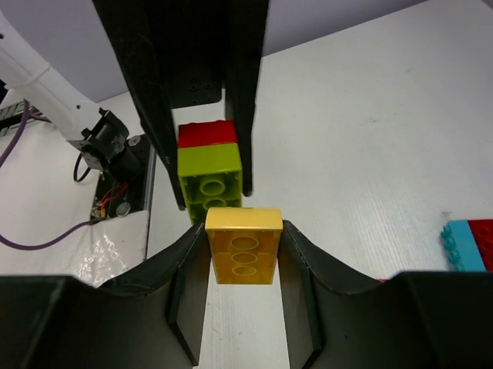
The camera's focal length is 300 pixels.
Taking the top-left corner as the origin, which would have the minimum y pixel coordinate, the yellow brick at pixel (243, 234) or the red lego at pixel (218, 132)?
the red lego
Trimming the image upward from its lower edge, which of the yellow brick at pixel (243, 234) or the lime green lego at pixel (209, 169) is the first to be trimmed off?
the yellow brick
